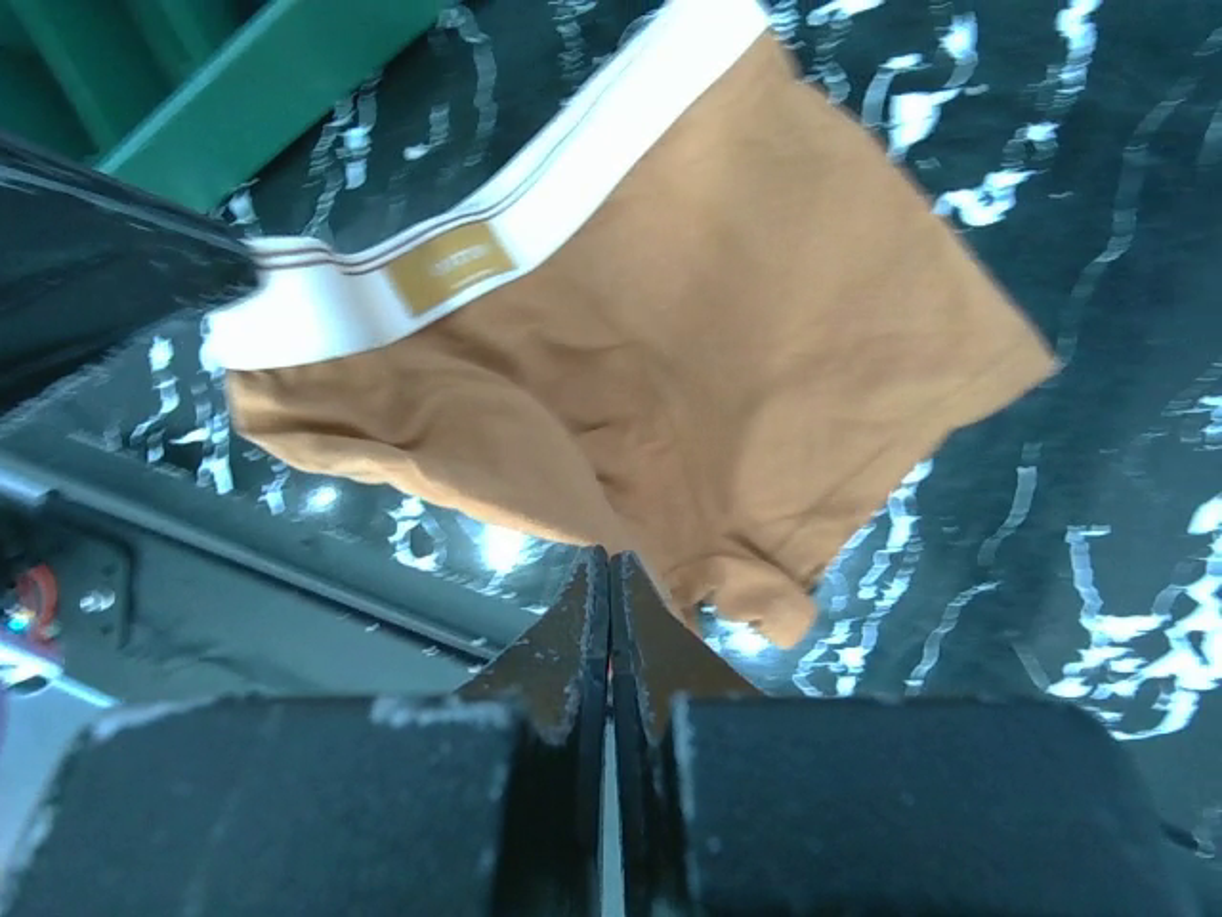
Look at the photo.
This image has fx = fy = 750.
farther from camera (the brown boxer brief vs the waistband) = the brown boxer brief
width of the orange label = 2.4 cm
